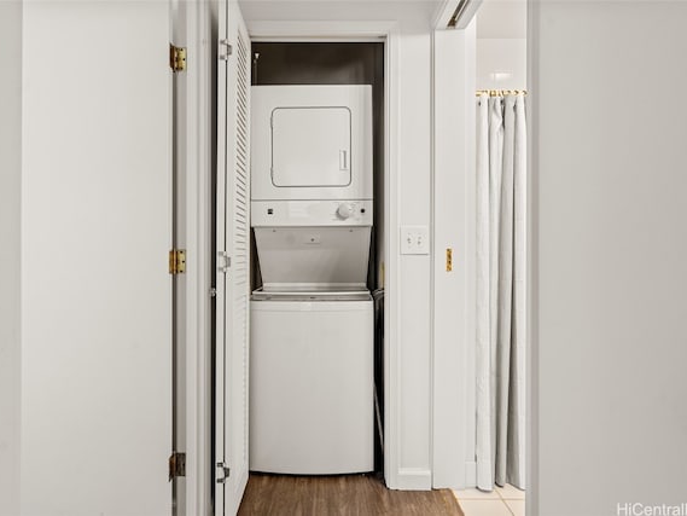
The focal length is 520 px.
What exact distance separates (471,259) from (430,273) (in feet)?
0.70

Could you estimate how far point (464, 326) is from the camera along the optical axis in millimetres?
2355

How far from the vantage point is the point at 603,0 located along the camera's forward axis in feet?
2.55

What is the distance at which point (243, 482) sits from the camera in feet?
7.16

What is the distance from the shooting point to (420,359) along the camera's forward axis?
7.72 feet

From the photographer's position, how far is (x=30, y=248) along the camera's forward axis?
1.60 meters

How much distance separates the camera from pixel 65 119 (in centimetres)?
158

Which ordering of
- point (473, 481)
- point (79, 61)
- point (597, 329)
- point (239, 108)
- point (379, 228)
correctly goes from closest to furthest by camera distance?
point (597, 329) < point (79, 61) < point (239, 108) < point (473, 481) < point (379, 228)

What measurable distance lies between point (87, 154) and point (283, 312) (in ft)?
3.61

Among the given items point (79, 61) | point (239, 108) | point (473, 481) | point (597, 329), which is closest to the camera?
point (597, 329)

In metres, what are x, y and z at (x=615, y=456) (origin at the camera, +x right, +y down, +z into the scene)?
(0.39, 0.28, 0.76)

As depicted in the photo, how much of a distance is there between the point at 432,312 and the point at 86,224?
1453mm

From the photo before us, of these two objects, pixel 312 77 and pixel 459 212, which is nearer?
pixel 459 212

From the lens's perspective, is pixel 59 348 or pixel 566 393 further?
pixel 59 348

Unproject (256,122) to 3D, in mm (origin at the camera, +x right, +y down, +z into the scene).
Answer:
(-417, -648, 2496)

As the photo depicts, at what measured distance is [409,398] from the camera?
2.36 meters

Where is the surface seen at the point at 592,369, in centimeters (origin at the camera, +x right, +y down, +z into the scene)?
(38, 17, 82)

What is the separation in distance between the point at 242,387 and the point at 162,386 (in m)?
0.54

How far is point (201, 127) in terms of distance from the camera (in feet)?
5.64

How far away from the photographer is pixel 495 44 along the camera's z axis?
281cm

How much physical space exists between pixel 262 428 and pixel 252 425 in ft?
0.16

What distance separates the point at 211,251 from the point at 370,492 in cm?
128

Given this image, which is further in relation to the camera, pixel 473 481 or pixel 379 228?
pixel 379 228
